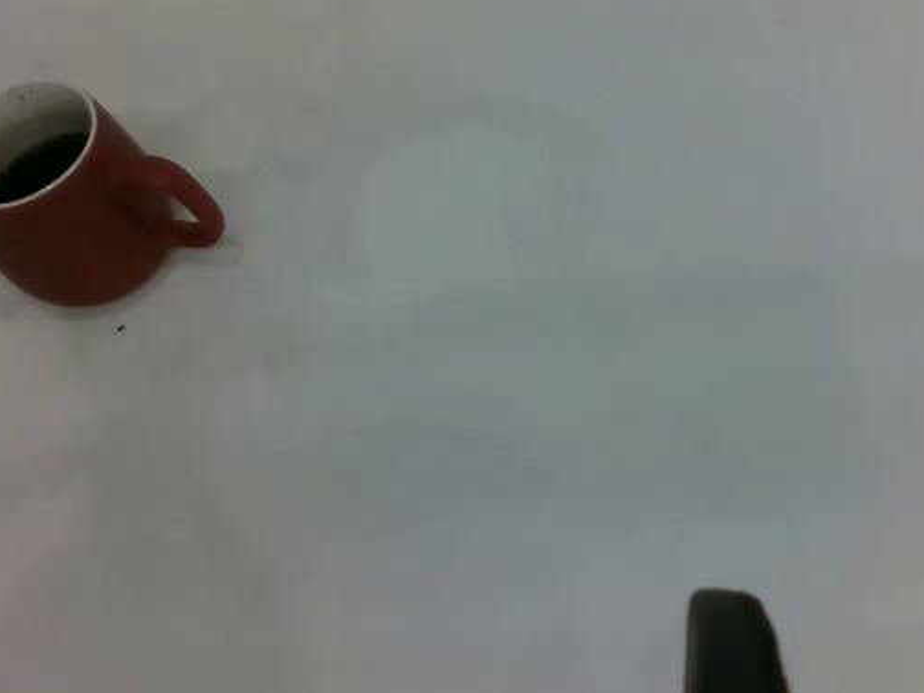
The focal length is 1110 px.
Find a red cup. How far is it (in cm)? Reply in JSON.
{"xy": [79, 242], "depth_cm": 56.5}
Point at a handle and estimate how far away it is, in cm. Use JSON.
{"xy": [160, 173], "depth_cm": 56.6}
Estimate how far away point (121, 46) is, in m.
0.69
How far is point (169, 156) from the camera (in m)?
0.65
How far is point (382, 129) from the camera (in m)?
0.64
